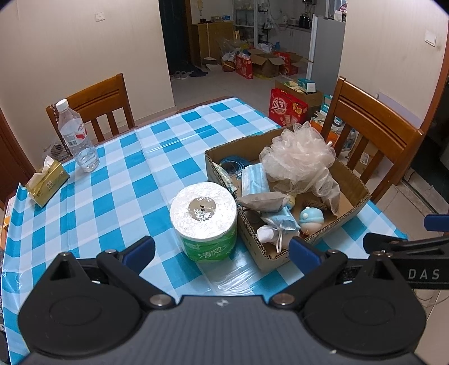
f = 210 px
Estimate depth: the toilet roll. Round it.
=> About 29 cm.
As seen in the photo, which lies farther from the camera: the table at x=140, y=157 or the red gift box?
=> The red gift box.
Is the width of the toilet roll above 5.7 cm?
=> Yep.
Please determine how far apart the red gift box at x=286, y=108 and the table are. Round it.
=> About 161 cm.
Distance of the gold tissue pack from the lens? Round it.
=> About 43 cm.
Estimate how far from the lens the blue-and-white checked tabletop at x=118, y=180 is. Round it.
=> About 49 cm.
